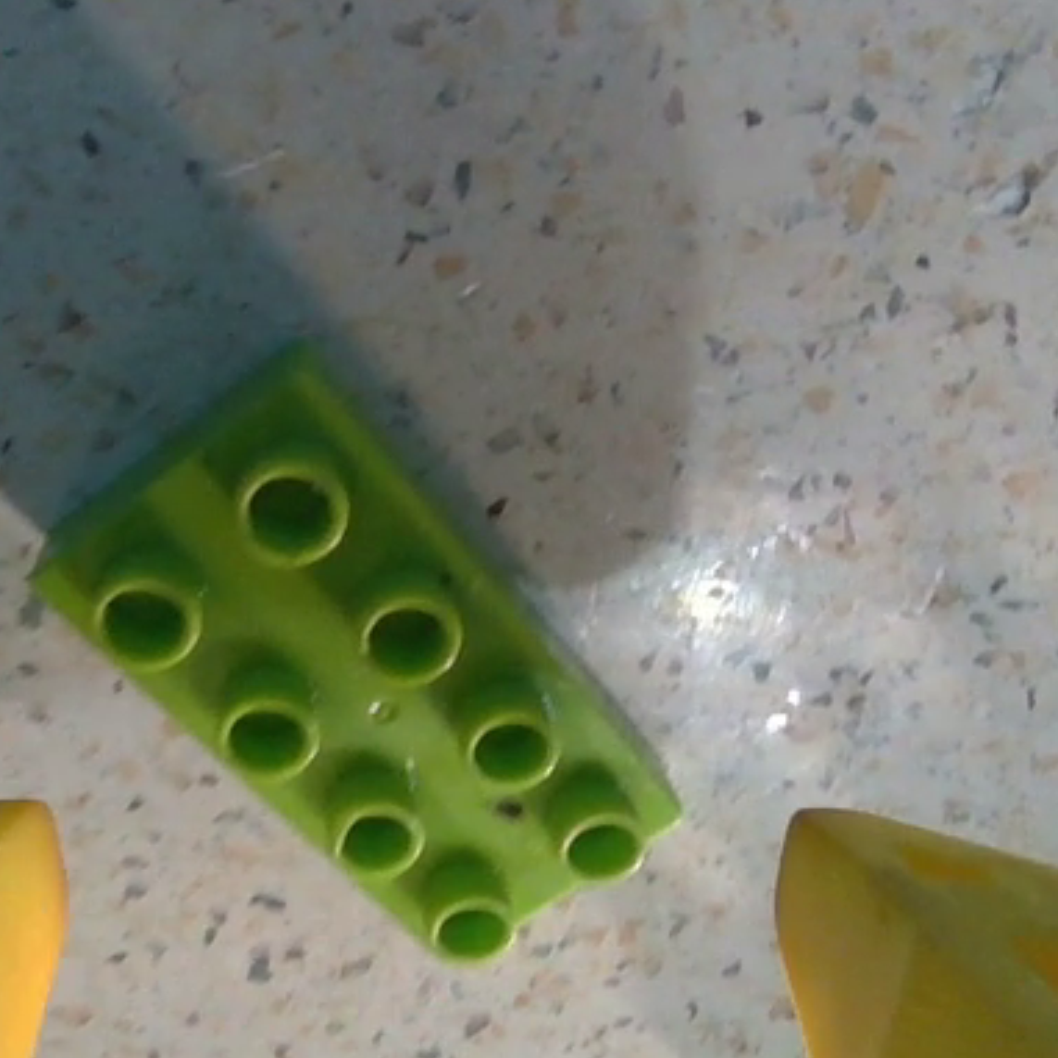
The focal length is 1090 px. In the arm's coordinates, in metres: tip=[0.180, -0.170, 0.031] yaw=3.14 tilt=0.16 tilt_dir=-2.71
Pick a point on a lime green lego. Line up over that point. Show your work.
Lime green lego: pixel (351, 695)
Spot straight below the gripper: (400, 778)
Gap right in the picture: about -0.004 m
Gap up in the picture: about 0.008 m
Picture right, in the arm's axes = (cos(yaw), sin(yaw)) = (cos(3.14), sin(3.14)) = (-1.000, 0.002)
Picture up, in the arm's axes = (-sin(yaw), cos(yaw)) = (-0.002, -1.000)
Move = gap right * picture right + gap up * picture up = -0.004 * (-1.000, 0.002) + 0.008 * (-0.002, -1.000) = (0.004, -0.008) m
Goal = tip + move = (0.180, -0.170) + (0.004, -0.008) = (0.184, -0.178) m
Distance to move = sqrt(0.004^2 + (-0.008)^2) = 0.009 m
Lined up to begin with (within 0.02 m)? 0.009 < 0.02, so yes
